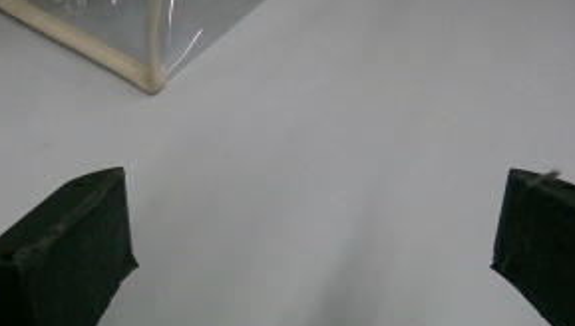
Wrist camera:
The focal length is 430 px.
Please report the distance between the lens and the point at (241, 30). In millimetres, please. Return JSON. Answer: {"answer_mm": 257}
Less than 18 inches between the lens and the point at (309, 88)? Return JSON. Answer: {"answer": true}
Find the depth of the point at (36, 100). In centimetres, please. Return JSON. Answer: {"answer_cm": 20.7}
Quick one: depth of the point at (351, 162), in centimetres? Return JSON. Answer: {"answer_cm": 21.0}
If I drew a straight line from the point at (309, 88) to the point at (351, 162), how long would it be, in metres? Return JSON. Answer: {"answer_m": 0.051}
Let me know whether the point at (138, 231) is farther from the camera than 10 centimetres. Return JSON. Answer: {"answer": true}
